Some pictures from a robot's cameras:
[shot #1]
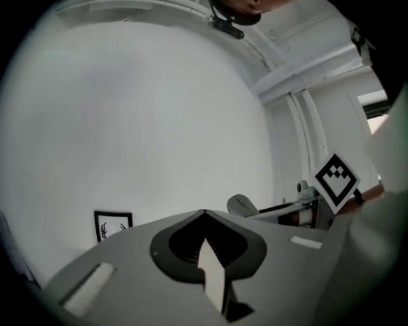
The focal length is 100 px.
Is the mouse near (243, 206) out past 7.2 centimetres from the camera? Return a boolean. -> True
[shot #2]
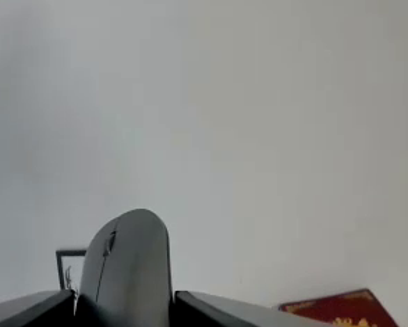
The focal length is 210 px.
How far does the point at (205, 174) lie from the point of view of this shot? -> 39.9 centimetres
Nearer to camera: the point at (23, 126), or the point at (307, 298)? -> The point at (307, 298)
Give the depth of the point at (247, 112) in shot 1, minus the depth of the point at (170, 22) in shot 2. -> 37.0 centimetres
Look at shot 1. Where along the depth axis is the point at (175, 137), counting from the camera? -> 43.4 centimetres
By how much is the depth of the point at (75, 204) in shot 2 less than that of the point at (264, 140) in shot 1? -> 42.4 centimetres
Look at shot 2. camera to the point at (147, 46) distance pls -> 40.8 centimetres
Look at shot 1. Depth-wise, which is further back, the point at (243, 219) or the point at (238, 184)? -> The point at (238, 184)
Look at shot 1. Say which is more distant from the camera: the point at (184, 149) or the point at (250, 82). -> The point at (250, 82)
